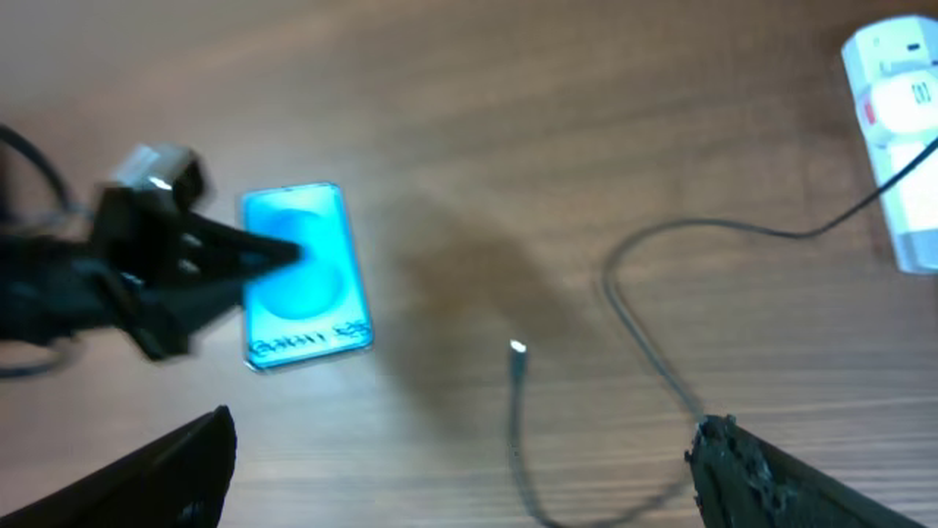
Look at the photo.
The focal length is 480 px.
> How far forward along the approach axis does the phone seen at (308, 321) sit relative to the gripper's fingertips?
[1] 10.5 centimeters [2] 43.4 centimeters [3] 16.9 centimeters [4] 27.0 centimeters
[3] 16.9 centimeters
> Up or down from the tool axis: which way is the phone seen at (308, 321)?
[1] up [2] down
[2] down
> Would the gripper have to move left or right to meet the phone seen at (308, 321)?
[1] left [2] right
[1] left
